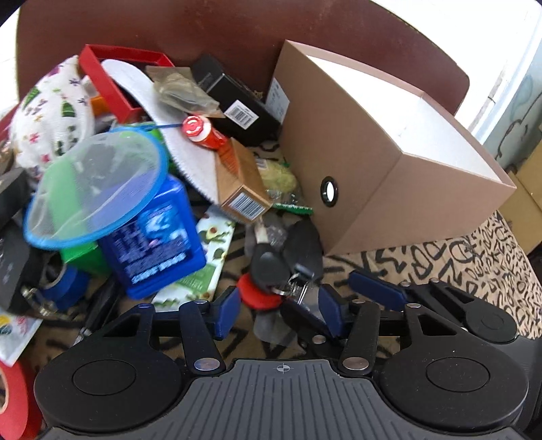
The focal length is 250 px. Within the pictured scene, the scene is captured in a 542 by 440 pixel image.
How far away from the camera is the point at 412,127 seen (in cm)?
42.9

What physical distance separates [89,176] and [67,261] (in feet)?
0.15

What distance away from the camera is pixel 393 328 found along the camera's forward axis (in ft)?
0.28

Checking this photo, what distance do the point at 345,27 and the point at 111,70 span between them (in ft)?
1.04

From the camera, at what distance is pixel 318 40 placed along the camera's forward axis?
11.36 inches

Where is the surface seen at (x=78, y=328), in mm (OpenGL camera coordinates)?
(-131, -64, -114)

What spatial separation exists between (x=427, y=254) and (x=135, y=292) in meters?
0.30

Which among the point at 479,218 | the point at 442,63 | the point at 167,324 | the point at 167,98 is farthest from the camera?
the point at 442,63

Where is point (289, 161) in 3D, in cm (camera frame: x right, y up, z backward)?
(1.0, 7.7, -28.2)

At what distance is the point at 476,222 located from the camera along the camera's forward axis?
290 millimetres

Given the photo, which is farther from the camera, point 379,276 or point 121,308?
point 379,276

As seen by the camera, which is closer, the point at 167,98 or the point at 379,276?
the point at 167,98

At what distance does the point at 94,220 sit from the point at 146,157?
4.9 cm

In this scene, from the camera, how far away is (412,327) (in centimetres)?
7.4

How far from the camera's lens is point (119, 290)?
0.14 m

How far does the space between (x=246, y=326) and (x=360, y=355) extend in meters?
0.11

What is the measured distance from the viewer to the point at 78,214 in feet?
0.31

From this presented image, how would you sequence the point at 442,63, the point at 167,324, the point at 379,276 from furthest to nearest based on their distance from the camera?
the point at 442,63 > the point at 379,276 > the point at 167,324

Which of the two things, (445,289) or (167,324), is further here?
(445,289)

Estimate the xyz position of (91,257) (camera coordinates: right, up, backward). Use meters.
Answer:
(-0.099, -0.015, -0.105)

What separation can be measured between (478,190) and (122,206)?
0.977 ft

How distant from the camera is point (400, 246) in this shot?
0.26 m

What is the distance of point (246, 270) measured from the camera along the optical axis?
18.8 centimetres
